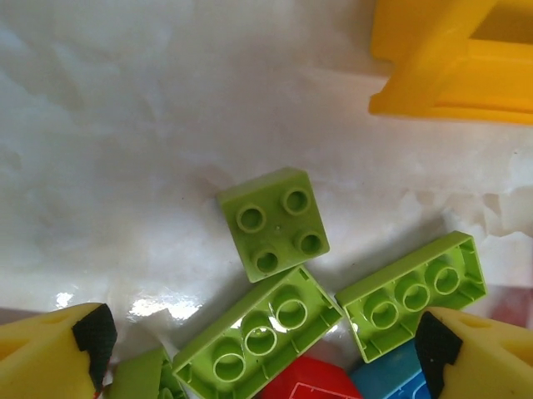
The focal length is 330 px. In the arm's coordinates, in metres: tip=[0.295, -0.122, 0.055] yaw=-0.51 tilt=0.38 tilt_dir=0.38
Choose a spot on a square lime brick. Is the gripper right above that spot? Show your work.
Square lime brick: pixel (273, 223)
Going straight down, the gripper lands at: (238, 270)
Gap right in the picture ≈ 0.009 m
Gap up in the picture ≈ 0.023 m
Picture right, in the arm's axes = (cos(yaw), sin(yaw)) = (cos(-0.51), sin(-0.51)) = (0.873, -0.488)
Picture up, in the arm's axes = (-sin(yaw), cos(yaw)) = (0.488, 0.873)
Move = gap right · picture right + gap up · picture up = 0.009 · (0.873, -0.488) + 0.023 · (0.488, 0.873) = (0.019, 0.016) m
New position = tip + move = (0.295, -0.122) + (0.019, 0.016) = (0.314, -0.106) m
Length of the move = √(0.019² + 0.016²) = 0.025 m
Lined up (within 0.02 m)? 0.025 ≥ 0.02, so no
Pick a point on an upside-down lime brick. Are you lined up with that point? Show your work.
Upside-down lime brick: pixel (258, 337)
Going straight down, the gripper lands at: (238, 270)
Gap right in the picture ≈ 0.007 m
Gap up in the picture ≈ -0.027 m
Picture right, in the arm's axes = (cos(yaw), sin(yaw)) = (cos(-0.51), sin(-0.51)) = (0.873, -0.488)
Picture up, in the arm's axes = (-sin(yaw), cos(yaw)) = (0.488, 0.873)
Move = gap right · picture right + gap up · picture up = 0.007 · (0.873, -0.488) + (-0.027) · (0.488, 0.873) = (-0.007, -0.027) m
New position = tip + move = (0.295, -0.122) + (-0.007, -0.027) = (0.288, -0.149) m
Length of the move = √((-0.007)² + (-0.027)²) = 0.028 m
Lined up (within 0.02 m)? 0.028 ≥ 0.02, so no
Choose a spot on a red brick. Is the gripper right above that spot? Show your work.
Red brick: pixel (312, 378)
Going straight down, the gripper lands at: (238, 270)
Gap right in the picture ≈ 0.026 m
Gap up in the picture ≈ -0.042 m
Picture right, in the arm's axes = (cos(yaw), sin(yaw)) = (cos(-0.51), sin(-0.51)) = (0.873, -0.488)
Picture up, in the arm's axes = (-sin(yaw), cos(yaw)) = (0.488, 0.873)
Move = gap right · picture right + gap up · picture up = 0.026 · (0.873, -0.488) + (-0.042) · (0.488, 0.873) = (0.002, -0.049) m
New position = tip + move = (0.295, -0.122) + (0.002, -0.049) = (0.297, -0.171) m
Length of the move = √(0.002² + (-0.049)²) = 0.049 m
Lined up (within 0.02 m)? 0.049 ≥ 0.02, so no
